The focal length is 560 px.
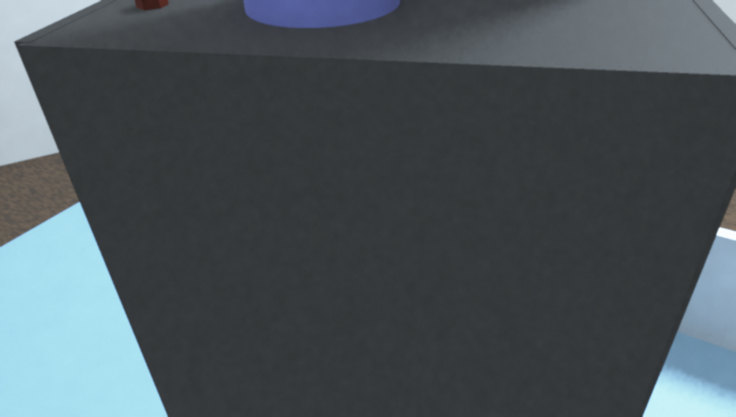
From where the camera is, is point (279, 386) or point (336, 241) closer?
point (336, 241)

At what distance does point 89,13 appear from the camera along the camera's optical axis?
322mm

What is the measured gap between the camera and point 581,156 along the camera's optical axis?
0.250 m

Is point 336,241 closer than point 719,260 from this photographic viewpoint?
Yes

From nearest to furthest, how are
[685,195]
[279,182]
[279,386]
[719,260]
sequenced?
[685,195], [279,182], [279,386], [719,260]

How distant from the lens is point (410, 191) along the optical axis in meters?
0.280

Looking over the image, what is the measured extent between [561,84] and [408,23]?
9.0 centimetres

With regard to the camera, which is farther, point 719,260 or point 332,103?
point 719,260

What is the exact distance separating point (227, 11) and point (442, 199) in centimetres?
16.0

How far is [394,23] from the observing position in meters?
0.286

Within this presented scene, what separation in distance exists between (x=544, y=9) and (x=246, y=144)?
171 millimetres

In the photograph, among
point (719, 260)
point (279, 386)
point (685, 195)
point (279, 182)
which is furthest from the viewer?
point (719, 260)

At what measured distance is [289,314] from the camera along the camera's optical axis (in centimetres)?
35.4

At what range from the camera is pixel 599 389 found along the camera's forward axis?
33.3cm

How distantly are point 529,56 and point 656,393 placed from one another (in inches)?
29.14

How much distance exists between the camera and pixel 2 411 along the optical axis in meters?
0.826

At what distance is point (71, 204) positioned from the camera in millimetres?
2611

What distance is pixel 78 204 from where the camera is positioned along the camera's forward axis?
1.266 m

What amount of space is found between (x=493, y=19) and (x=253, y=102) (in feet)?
0.420

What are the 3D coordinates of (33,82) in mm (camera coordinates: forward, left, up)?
(292, 174, 65)

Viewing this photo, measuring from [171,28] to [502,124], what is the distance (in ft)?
0.584

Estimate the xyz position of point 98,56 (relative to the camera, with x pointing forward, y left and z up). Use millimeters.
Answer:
(275, 132, 74)

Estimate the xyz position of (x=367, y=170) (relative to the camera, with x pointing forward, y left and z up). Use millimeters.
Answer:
(279, 0, 19)
